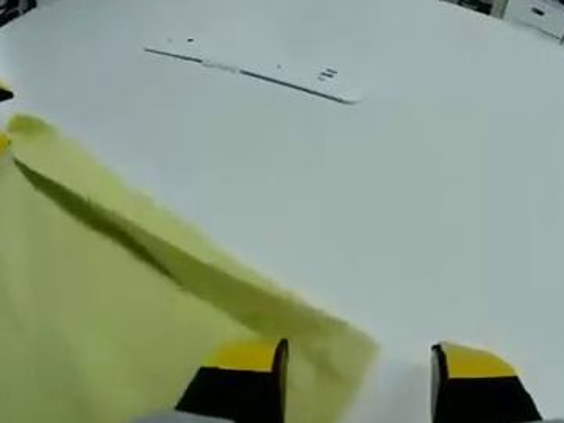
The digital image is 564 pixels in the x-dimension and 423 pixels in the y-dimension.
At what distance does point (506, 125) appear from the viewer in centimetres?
23.5

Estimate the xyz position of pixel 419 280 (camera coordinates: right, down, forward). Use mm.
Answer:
(67, 35, 151)

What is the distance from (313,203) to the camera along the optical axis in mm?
188

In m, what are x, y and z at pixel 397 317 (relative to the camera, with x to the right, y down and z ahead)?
(0.051, 0.050, 0.140)

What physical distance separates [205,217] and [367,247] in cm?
9.1

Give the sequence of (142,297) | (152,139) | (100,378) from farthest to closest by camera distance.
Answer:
(152,139) → (142,297) → (100,378)

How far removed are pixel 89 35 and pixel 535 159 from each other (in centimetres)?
65.9

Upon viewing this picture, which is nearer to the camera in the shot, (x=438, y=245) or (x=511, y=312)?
(x=511, y=312)

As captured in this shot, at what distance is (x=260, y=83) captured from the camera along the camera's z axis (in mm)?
281

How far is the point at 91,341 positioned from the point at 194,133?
16.1 centimetres

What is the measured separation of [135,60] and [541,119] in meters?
0.459

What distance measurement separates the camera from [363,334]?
0.446ft

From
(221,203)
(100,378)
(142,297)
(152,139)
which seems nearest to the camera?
(100,378)

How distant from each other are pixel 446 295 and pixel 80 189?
23.2cm

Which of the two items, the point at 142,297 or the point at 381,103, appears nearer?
the point at 142,297

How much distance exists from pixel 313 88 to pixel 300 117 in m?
0.048

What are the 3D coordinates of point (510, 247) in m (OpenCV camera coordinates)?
(0.130, 0.023, 0.157)

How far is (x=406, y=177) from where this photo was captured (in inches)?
7.79

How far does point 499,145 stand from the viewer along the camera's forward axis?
21.6cm

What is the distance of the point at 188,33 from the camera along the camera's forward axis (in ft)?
1.262

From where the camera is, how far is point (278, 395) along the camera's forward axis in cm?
8.5

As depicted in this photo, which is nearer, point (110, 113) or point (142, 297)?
point (142, 297)

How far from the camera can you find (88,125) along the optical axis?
0.256 m
